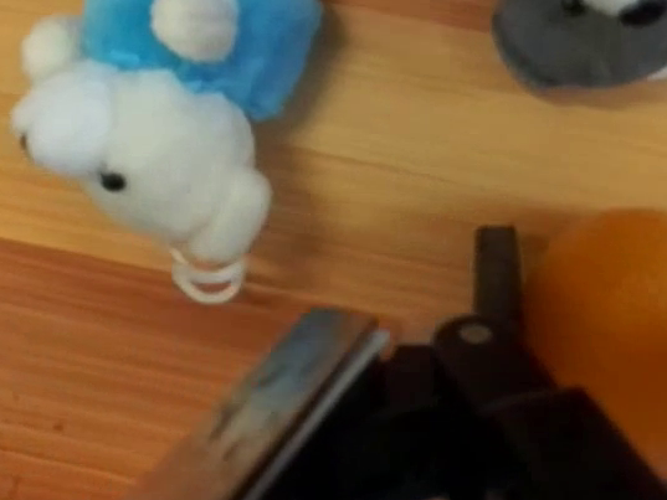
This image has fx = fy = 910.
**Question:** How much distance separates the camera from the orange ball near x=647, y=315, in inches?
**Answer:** 5.6 inches.

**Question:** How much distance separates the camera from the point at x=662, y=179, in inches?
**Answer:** 6.8 inches.

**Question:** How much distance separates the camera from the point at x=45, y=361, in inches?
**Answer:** 8.7 inches.

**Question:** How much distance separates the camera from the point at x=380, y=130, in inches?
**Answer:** 7.4 inches.

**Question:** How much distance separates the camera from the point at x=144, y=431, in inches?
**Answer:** 8.7 inches.

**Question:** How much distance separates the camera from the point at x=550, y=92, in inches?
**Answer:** 6.9 inches.

